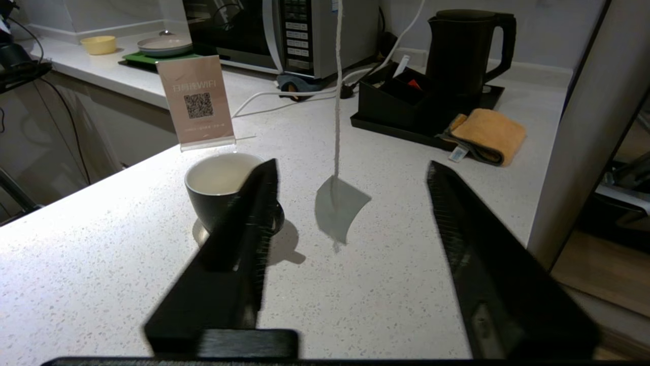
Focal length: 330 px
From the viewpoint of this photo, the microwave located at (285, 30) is 79.8 centimetres away.
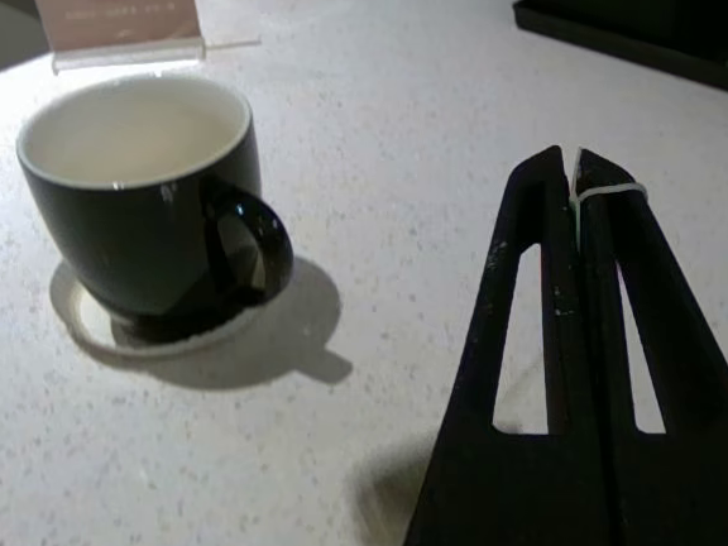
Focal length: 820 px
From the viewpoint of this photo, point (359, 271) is 42.2 centimetres away.
